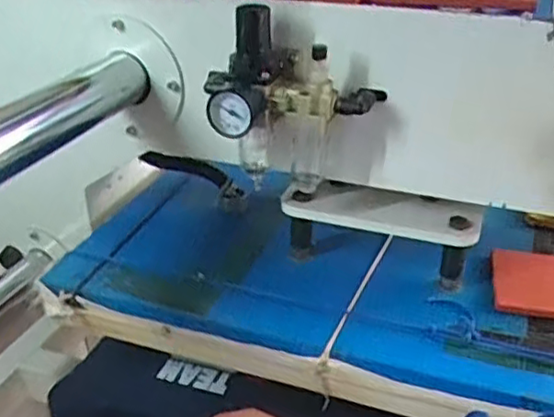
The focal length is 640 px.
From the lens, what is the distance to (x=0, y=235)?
2.636 feet

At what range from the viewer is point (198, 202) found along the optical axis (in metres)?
0.713

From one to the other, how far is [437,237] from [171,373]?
31.4 centimetres

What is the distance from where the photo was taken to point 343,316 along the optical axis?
0.559 m

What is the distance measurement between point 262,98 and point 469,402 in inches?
11.53

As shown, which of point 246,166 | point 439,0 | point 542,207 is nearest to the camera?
point 439,0

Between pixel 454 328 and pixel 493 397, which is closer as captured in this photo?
pixel 493 397

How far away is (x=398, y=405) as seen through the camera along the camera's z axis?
533 mm

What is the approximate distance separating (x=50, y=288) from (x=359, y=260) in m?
0.300

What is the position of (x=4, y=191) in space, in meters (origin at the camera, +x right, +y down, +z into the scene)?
(-0.329, -0.021, 0.773)

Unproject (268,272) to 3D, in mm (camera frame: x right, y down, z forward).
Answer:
(-8, 62, 621)

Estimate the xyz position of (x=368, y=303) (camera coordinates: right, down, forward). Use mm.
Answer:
(83, 85, 573)

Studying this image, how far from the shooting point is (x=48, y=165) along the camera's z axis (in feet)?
2.494

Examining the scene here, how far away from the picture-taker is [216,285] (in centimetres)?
60.5

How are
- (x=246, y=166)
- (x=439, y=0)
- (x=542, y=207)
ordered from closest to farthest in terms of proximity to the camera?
(x=439, y=0)
(x=542, y=207)
(x=246, y=166)

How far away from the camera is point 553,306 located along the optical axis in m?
0.562

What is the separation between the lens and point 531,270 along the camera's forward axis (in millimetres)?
599

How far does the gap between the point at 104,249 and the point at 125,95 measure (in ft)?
0.518

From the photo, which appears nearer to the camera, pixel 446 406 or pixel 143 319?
pixel 446 406

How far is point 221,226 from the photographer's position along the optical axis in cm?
67.9

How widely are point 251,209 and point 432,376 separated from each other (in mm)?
277

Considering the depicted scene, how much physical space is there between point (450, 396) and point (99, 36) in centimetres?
44.6

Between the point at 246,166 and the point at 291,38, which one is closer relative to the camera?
the point at 291,38
